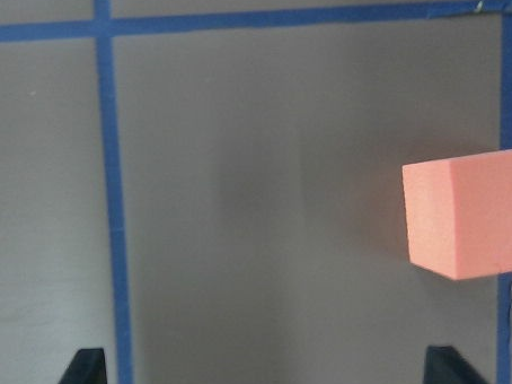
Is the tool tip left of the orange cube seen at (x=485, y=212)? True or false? true
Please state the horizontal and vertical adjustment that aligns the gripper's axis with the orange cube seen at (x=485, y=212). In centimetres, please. 11.7 cm right, then 2.6 cm up
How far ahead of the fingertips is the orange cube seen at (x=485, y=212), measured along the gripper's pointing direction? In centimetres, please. approx. 11.9 cm
